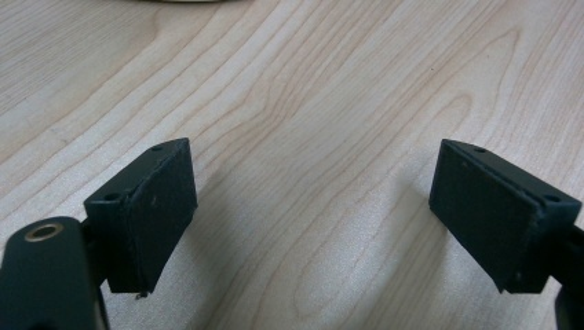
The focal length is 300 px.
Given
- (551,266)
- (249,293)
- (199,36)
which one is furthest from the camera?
(199,36)

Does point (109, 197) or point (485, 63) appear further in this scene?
point (485, 63)

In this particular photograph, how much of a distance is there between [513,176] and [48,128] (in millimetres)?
151

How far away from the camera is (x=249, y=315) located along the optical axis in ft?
0.291

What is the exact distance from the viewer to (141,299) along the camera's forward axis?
0.090 m

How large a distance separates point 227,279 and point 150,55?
3.90 inches

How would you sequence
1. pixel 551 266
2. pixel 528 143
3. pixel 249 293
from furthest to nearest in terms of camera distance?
1. pixel 528 143
2. pixel 249 293
3. pixel 551 266

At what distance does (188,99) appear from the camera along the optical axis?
119 millimetres

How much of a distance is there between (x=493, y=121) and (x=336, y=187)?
0.226ft

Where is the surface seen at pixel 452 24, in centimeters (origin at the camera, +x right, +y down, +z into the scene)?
(7.4, -6.5, 13.7)

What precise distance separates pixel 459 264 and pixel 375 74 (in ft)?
0.256

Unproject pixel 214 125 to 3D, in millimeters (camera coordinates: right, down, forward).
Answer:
(-30, -15, 115)

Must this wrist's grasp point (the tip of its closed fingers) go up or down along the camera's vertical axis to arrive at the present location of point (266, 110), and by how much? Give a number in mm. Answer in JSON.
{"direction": "up", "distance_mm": 23}

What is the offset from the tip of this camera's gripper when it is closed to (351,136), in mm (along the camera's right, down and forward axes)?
(13, -13, 1)

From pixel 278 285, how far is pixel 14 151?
108 mm

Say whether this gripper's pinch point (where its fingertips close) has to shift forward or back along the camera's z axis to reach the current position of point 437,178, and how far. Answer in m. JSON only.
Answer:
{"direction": "back", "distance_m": 0.020}

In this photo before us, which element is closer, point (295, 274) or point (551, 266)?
point (551, 266)

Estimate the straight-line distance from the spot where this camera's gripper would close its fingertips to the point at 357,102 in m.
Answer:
0.032

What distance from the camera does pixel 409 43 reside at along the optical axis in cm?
13.2

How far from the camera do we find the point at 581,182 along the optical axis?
0.105m

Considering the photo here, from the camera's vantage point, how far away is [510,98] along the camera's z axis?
0.395 ft

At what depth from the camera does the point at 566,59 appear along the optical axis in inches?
5.08

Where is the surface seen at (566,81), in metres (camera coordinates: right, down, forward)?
(0.115, -0.035, 0.124)

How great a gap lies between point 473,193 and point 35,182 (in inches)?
5.50

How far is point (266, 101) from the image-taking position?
4.70 inches

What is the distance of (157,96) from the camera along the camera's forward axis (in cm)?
12.0

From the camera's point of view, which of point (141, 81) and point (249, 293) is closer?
point (249, 293)
